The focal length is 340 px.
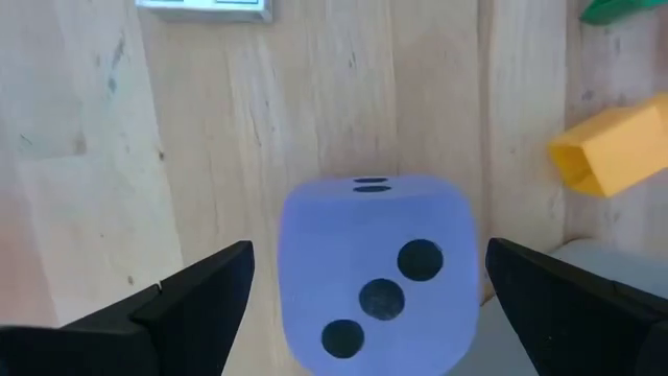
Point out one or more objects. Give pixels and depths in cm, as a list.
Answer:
- purple dotted die (378, 274): 12.6 cm

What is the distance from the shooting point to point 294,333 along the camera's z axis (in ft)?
0.439

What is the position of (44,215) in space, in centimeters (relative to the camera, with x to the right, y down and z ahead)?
(-18.5, 1.5, 21.2)

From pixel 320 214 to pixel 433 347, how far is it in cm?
6.7

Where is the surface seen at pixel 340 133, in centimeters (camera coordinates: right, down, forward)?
(0.2, -3.4, 19.5)

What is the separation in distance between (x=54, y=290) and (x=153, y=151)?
0.119 metres

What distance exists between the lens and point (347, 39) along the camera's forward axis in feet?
0.610

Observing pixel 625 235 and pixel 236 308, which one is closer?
pixel 236 308

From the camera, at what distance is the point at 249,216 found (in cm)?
20.7

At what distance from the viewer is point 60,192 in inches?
8.20

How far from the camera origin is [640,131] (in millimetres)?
159

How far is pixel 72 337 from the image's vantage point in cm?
4.4

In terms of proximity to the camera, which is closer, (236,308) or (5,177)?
(236,308)

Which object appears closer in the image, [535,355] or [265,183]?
[535,355]

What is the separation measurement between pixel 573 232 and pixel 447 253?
12.8 cm

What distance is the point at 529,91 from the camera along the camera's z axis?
187 mm

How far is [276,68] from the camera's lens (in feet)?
0.623

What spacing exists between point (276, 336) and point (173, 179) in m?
0.120
